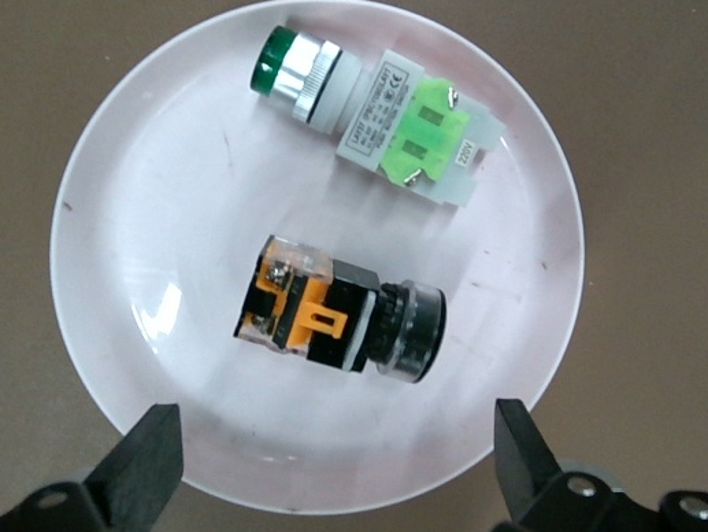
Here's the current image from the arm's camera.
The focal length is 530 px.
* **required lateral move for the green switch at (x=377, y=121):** right
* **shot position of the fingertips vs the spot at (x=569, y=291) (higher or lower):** lower
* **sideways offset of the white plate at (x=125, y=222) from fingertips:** left 8 centimeters
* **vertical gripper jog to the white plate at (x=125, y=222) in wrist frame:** up 6 centimeters
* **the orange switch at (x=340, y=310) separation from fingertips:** 3 centimeters
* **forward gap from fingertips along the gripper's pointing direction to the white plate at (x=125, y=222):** 3 centimeters
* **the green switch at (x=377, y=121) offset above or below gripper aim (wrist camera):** up 9 centimeters
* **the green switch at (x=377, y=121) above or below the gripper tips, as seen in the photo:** above
